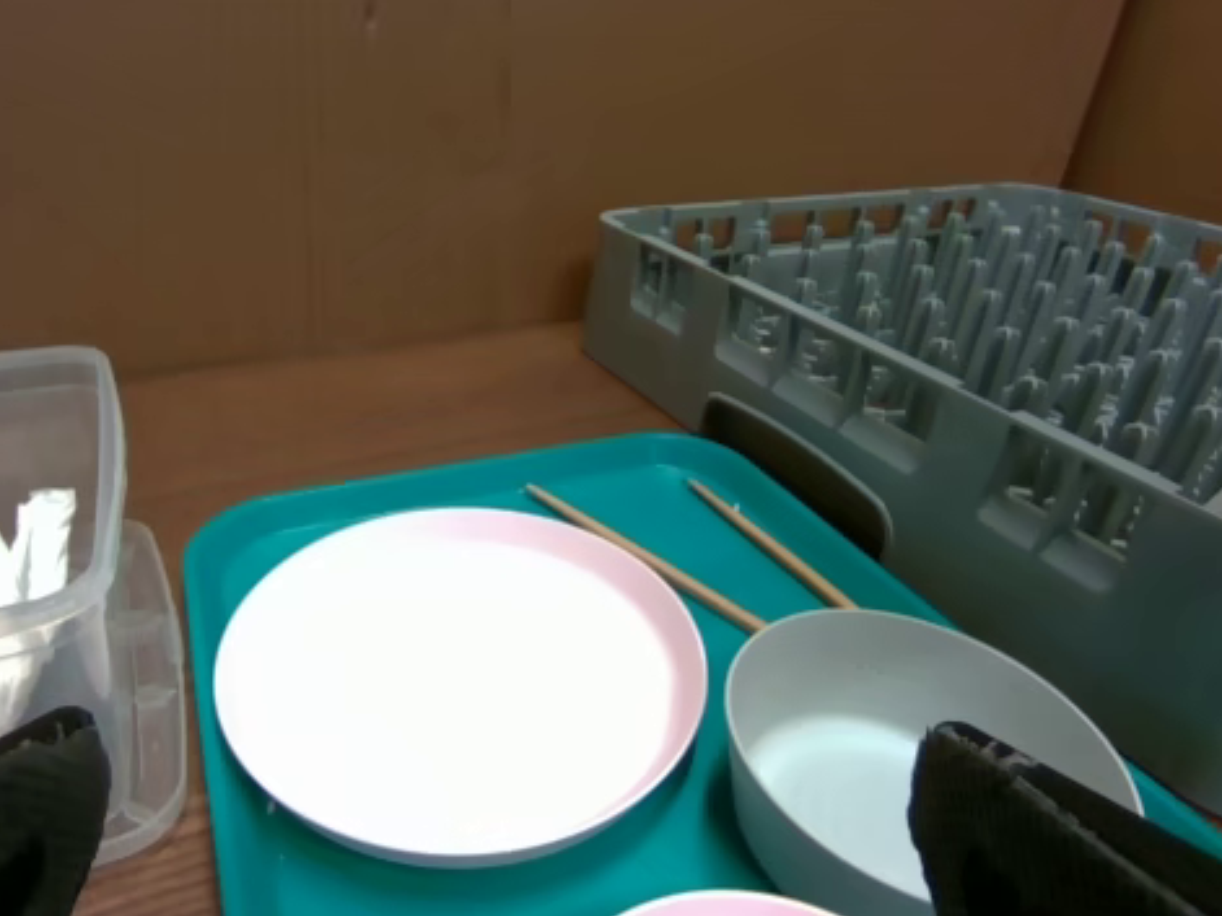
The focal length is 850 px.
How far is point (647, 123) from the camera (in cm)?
65.4
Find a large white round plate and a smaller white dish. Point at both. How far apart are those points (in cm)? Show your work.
Large white round plate: at (463, 675), depth ≈ 33.7 cm
Smaller white dish: at (854, 678), depth ≈ 31.5 cm
Difference across the image ≈ 14.8 cm
Depth difference = 33.7 - 31.5 = 2.2 cm
Straight-line distance = √(difference across the image² + depth difference²) = √(14.8² + 2.2²) = 15.0 cm
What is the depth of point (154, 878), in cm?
26.1
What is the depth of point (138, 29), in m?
0.485
